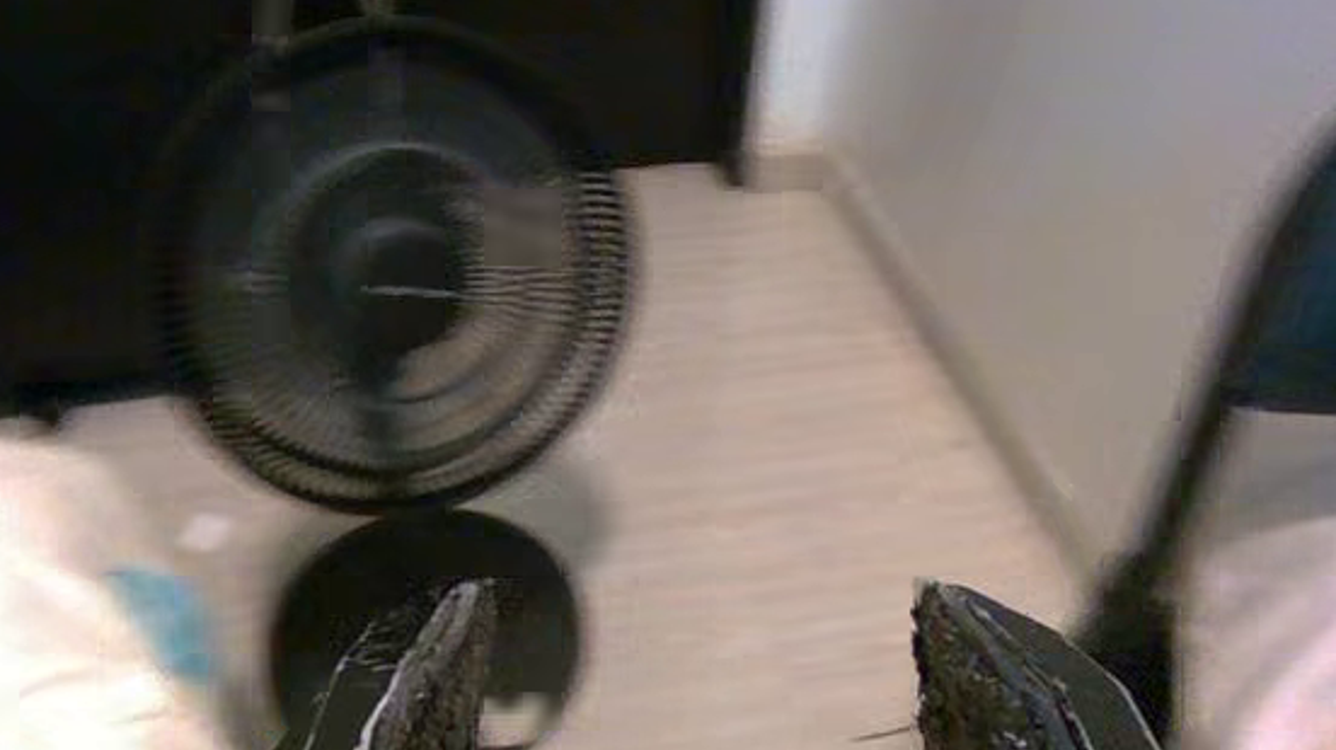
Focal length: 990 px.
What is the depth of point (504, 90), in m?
0.635
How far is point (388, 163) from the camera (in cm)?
62.0
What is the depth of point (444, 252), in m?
0.652
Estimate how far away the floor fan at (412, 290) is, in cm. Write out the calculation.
True size ≈ 31.3 cm
Opposite edges: (161, 311), (629, 272)
Size in pixels = sqrt((629 - 161)^2 + (311 - 272)^2) = 470 px
Depth = focal length * true size / size in pixels = 990 * 31.3 / 470 = 65.9 cm
